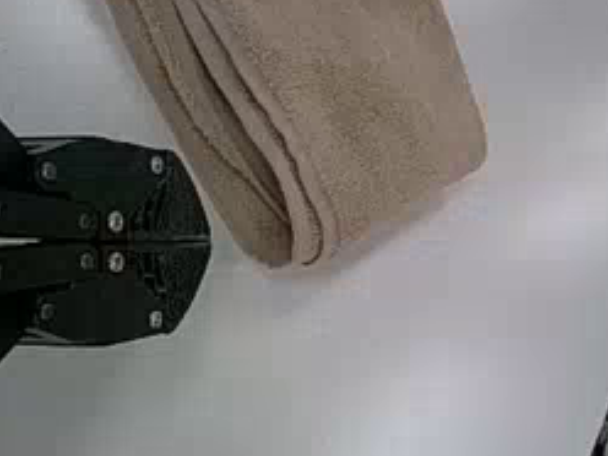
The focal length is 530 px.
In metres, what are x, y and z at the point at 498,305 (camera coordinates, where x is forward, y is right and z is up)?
(0.377, 0.145, -0.057)

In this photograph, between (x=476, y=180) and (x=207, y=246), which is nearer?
(x=207, y=246)

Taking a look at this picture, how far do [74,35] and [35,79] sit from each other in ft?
0.089

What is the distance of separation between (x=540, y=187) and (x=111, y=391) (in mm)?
384

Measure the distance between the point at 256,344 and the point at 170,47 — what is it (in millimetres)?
139

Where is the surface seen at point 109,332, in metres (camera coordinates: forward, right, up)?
(0.151, -0.051, -0.028)

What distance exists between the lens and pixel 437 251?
13.72 inches

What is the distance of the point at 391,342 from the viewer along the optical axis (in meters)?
0.305

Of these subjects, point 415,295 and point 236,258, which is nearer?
point 236,258

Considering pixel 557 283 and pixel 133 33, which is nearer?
pixel 133 33

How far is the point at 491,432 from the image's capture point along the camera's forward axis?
1.120 ft

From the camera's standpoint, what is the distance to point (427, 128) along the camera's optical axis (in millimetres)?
306

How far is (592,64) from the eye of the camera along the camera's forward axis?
59.5cm

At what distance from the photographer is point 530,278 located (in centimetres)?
41.2

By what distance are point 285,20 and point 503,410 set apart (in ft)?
0.945

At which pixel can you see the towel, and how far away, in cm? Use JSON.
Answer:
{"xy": [364, 94], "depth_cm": 28.3}

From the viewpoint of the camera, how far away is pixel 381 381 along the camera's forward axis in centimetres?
29.5

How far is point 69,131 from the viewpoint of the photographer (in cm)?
22.7
